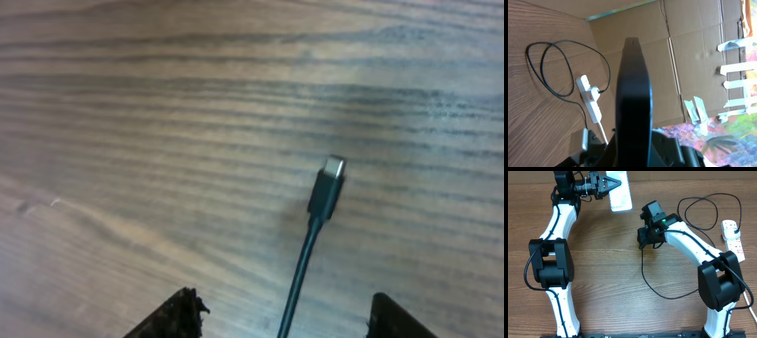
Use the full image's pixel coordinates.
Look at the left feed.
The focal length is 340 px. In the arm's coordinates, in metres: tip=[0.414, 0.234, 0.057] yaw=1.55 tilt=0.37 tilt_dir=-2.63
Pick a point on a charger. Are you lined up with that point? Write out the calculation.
Charger: at (313, 225)
Spot straight below the gripper: (316, 245)
Offset right in the image ≈ -0.002 m
Offset up in the image ≈ 0.010 m
Image right, in the arm's axes = (cos(yaw), sin(yaw)) = (cos(1.55), sin(1.55)) = (0.021, 1.000)
Image up, in the arm's axes = (-sin(yaw), cos(yaw)) = (-1.000, 0.021)
Move = offset right · image right + offset up · image up = -0.002 · (0.021, 1.000) + 0.010 · (-1.000, 0.021) = (-0.010, -0.002) m
Goal = tip + move = (0.414, 0.234) + (-0.010, -0.002) = (0.404, 0.232) m
Distance to move = √((-0.010)² + (-0.002)²) = 0.010 m
Lined up (within 0.02 m)? 0.010 < 0.02, so yes
